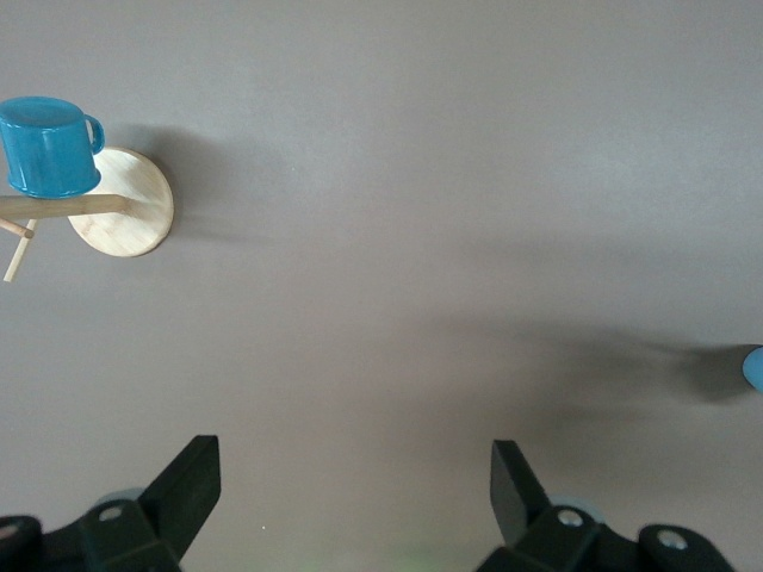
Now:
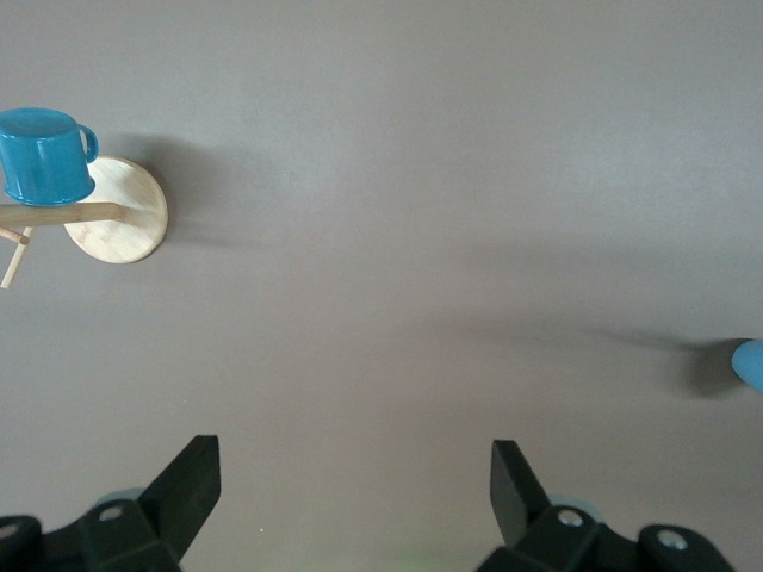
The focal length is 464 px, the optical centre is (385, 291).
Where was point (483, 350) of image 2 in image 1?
[491, 351]
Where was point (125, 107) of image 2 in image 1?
[132, 97]
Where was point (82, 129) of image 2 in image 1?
[89, 119]
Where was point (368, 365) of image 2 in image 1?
[375, 364]
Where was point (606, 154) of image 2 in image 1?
[621, 154]
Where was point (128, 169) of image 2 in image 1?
[134, 161]
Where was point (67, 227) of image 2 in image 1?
[71, 219]
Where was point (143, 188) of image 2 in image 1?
[149, 181]
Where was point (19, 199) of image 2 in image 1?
[23, 190]
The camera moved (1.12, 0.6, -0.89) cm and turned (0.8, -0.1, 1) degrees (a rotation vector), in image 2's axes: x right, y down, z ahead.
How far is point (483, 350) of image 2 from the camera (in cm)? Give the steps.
In image 1: (491, 351)
Lens distortion: small
With the camera's turn undone = (491, 351) rotated by (-0.8, 0.1, -1) degrees = (493, 356)
Parallax in x = 493 - 483 = 10 px
Pixels from centre = 493 - 385 = 108 px
Depth = (focal length × move right - pixels from centre × move ahead) / parallax = (464 × 1.12 - 108 × (-0.89)) / 10 = (519.68 - (-96.12)) / 10 = 615.8 / 10 = 61.6 cm
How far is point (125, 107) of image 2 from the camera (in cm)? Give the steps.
In image 1: (132, 97)
Lens distortion: small
With the camera's turn undone = (132, 97) rotated by (-0.8, 0.1, -1) degrees = (131, 109)
Parallax in x = 131 - 125 = 6 px, too small to triangulate
Estimated depth ≈ 55.5 cm
